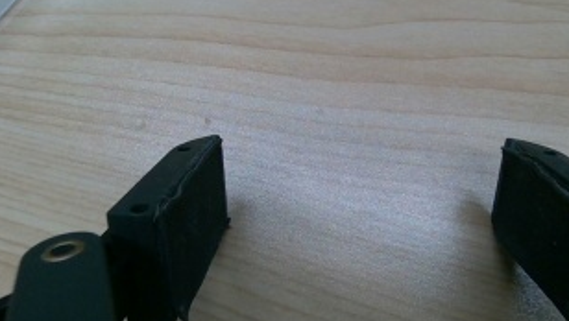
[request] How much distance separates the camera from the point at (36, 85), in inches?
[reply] 5.3 inches
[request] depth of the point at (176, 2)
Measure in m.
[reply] 0.146 meters
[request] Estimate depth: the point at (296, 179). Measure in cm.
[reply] 11.1 centimeters
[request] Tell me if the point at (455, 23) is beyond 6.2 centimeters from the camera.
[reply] yes
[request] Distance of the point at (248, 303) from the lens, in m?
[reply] 0.097 meters
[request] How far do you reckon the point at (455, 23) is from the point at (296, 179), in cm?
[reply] 7.9 centimeters
